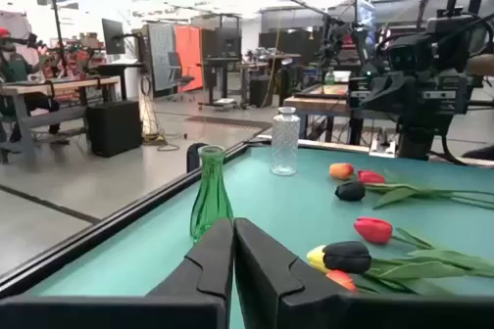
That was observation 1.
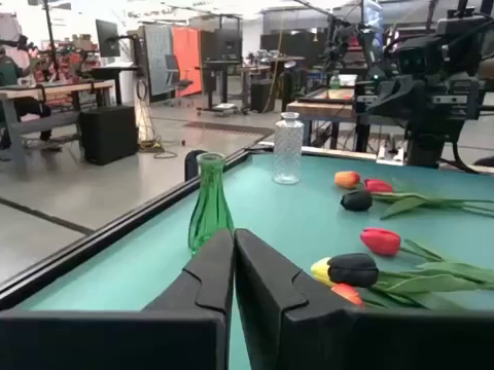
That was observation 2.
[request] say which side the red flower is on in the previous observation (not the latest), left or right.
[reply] right
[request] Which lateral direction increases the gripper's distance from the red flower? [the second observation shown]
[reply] left
